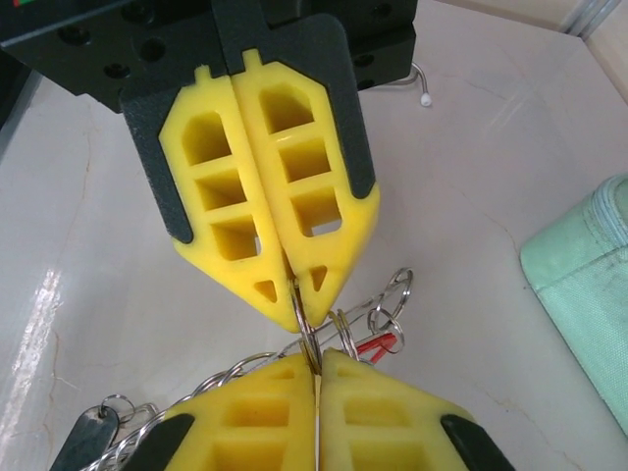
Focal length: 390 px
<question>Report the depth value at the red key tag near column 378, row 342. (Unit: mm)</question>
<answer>262 millimeters.</answer>
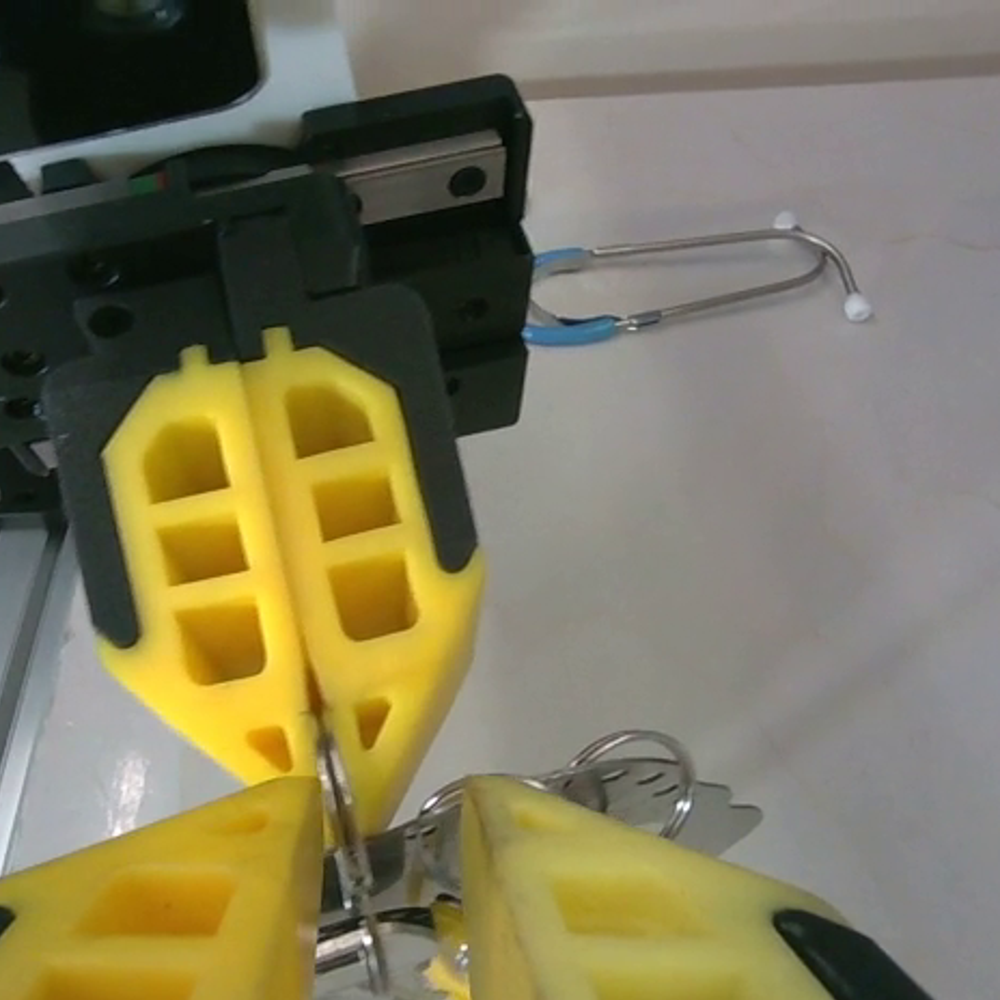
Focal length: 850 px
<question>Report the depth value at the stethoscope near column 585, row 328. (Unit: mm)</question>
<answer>408 millimeters.</answer>
